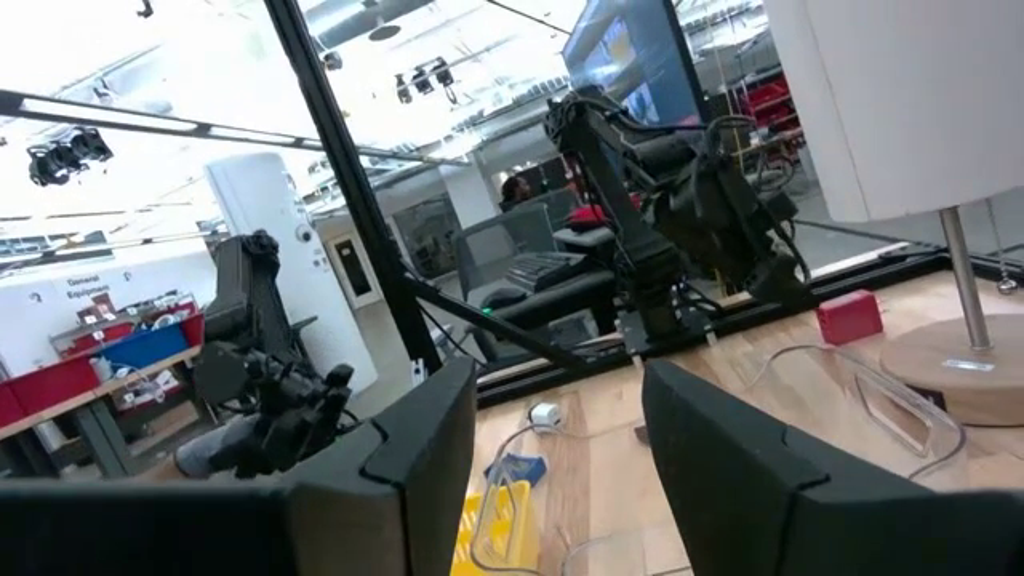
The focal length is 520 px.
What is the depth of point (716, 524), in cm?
7.6
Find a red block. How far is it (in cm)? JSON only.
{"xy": [848, 314], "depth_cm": 60.2}
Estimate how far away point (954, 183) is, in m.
0.354
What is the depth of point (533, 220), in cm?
237.2
